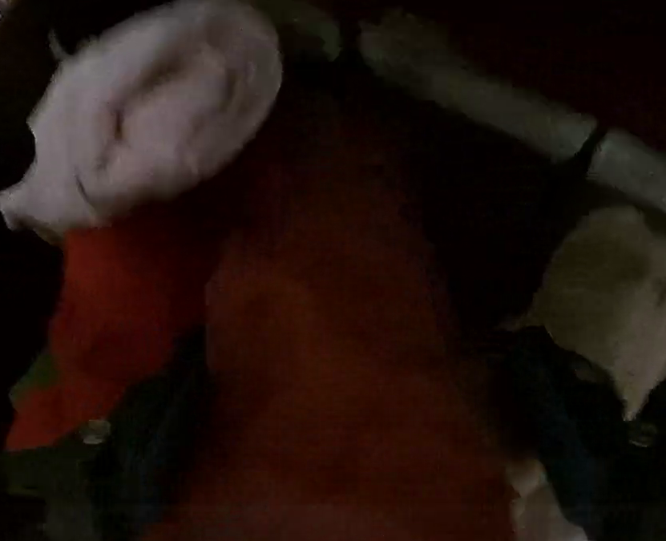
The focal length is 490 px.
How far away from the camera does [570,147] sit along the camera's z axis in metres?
0.157

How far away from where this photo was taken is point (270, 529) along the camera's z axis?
73mm

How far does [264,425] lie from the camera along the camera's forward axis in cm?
8.5

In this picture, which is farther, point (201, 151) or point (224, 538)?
point (201, 151)

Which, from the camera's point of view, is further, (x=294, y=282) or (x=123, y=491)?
(x=294, y=282)

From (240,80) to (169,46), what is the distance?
0.020 m

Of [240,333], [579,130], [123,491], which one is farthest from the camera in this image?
[579,130]

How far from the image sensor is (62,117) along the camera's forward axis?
0.113 meters

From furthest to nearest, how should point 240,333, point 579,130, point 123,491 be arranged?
point 579,130, point 240,333, point 123,491

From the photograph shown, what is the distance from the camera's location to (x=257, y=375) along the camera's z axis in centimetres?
9.2

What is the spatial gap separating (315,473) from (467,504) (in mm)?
26

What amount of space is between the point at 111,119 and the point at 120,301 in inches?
1.84

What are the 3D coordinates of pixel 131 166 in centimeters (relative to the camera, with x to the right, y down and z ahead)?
(-5.0, -2.4, 11.2)

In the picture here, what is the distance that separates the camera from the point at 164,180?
0.115m

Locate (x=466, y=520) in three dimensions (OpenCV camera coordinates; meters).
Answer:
(0.021, 0.043, 0.073)

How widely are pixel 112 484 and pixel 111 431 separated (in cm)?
1.2

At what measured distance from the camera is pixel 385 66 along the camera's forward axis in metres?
0.176

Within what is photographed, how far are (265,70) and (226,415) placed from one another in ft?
0.266

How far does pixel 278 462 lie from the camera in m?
0.080

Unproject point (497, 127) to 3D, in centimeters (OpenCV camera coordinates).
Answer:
(6.1, -5.2, 16.9)

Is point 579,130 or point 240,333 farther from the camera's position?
point 579,130

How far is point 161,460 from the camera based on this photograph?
8.2 centimetres

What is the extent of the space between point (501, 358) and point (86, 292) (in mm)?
108
